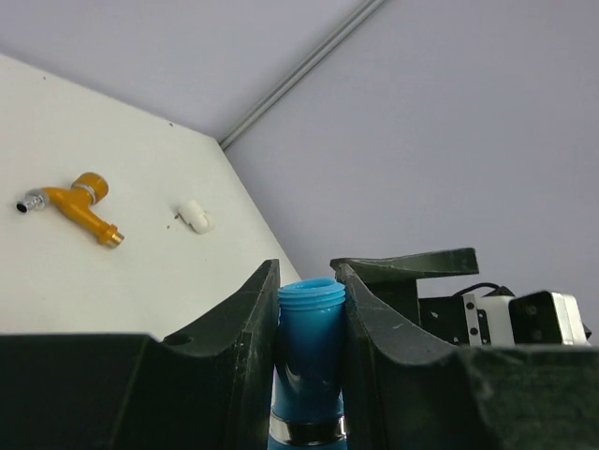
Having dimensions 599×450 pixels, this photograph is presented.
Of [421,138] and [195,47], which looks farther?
[421,138]

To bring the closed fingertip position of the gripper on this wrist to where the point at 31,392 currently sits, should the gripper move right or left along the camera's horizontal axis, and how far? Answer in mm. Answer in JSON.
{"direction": "left", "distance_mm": 25}

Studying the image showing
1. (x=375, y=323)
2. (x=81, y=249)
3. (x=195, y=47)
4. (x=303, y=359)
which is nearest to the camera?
(x=375, y=323)

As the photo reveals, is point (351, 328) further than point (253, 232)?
No

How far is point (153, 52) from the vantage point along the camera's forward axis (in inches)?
26.83

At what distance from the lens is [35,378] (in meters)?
0.032

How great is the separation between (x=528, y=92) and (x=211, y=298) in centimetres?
75.3

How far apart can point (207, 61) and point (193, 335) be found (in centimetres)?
80.9

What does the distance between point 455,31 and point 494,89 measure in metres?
0.165

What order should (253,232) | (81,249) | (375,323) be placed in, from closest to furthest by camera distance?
(375,323)
(81,249)
(253,232)

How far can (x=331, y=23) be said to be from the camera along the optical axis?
2.924 ft

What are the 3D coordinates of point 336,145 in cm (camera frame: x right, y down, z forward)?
(8.1, -20.1, 92.5)

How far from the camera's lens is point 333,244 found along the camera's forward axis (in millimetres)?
920

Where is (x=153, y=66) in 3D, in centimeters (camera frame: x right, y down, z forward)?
(-29.5, -31.1, 70.7)

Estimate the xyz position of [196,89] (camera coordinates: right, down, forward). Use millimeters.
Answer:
(-244, -307, 822)

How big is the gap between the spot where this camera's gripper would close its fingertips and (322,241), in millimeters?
784

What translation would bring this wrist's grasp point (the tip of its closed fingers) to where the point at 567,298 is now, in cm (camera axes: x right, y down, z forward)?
(18.6, 3.3, 10.8)

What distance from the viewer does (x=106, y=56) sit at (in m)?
0.636

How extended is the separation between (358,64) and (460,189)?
15.65 inches

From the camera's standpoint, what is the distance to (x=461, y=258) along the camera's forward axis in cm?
28.7

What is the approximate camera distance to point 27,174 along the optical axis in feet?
1.431

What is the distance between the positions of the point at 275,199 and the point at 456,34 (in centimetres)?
58.0

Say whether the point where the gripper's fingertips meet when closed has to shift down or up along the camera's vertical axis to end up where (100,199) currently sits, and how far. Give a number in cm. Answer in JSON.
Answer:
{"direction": "up", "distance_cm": 5.4}

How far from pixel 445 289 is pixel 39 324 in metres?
0.736

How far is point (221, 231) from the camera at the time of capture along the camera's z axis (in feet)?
2.383

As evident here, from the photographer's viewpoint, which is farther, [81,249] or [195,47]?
[195,47]

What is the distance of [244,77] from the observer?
2.879 ft
